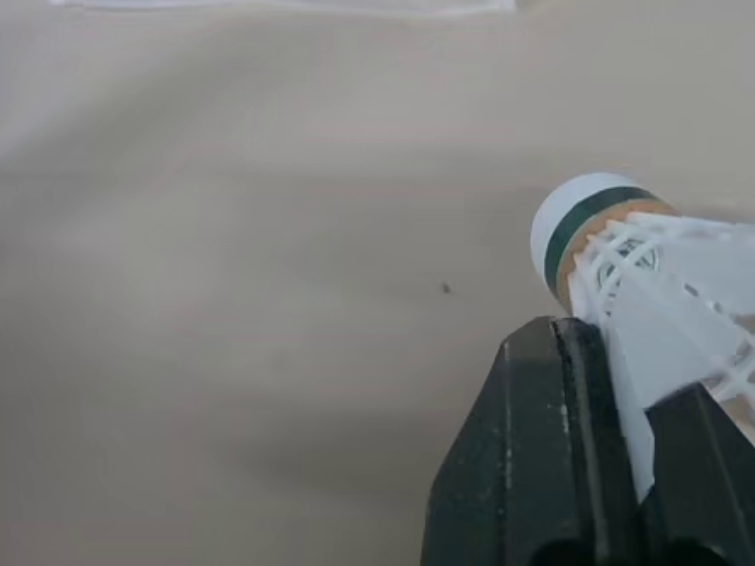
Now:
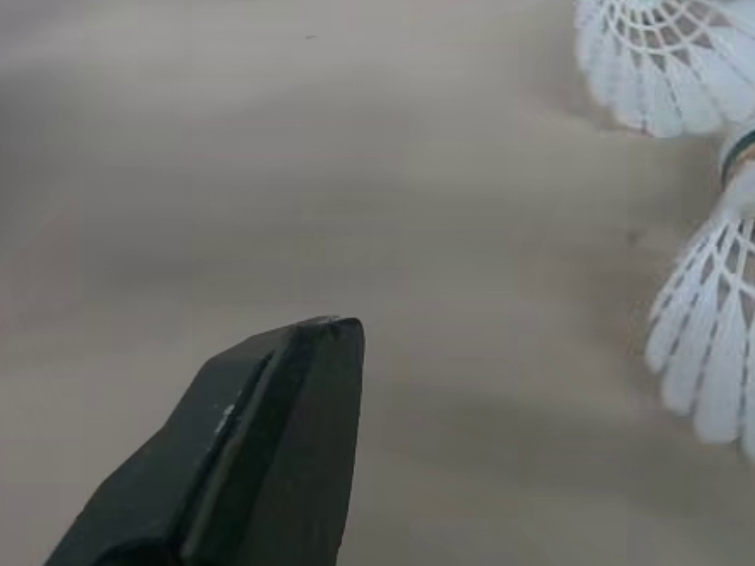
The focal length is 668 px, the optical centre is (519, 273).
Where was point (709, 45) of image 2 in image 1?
out of view
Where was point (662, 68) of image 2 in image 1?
out of view
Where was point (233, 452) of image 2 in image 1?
on the gripper
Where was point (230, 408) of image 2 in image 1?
on the gripper
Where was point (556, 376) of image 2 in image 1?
out of view
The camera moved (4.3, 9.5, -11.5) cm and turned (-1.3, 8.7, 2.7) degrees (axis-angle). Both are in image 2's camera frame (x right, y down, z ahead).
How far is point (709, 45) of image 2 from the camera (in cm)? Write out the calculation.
Same point in image 1: out of view, so can't triangulate
Depth by eye: about 18.8 cm
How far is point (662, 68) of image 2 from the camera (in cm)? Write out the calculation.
Same point in image 1: out of view, so can't triangulate
Depth by eye: about 18.6 cm
